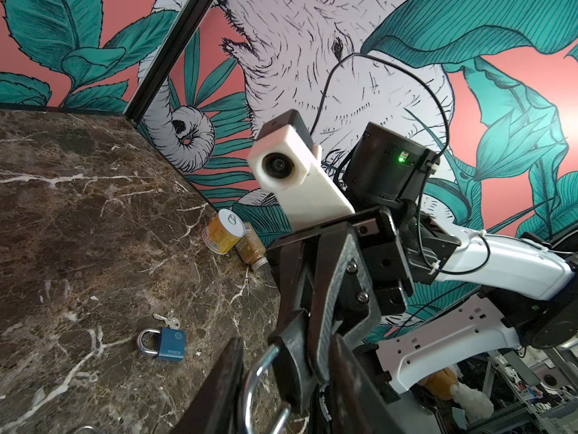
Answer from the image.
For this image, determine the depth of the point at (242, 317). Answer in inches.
18.7
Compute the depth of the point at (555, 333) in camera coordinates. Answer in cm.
32.1
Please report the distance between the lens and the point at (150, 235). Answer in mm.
434
